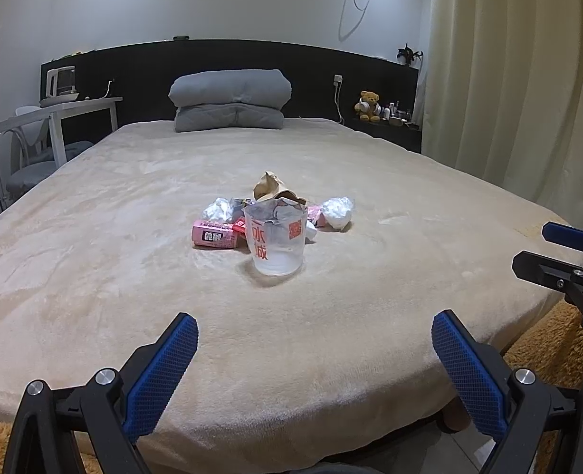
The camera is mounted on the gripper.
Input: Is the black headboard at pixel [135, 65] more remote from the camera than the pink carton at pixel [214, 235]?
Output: Yes
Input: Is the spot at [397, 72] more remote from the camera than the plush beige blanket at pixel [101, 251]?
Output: Yes
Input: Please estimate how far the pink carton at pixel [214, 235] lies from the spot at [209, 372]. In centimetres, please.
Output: 19.9 centimetres
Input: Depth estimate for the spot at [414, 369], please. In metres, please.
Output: 0.266 metres
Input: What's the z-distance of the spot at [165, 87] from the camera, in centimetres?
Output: 168.8 centimetres
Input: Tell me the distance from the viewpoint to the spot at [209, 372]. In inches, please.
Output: 9.2 inches
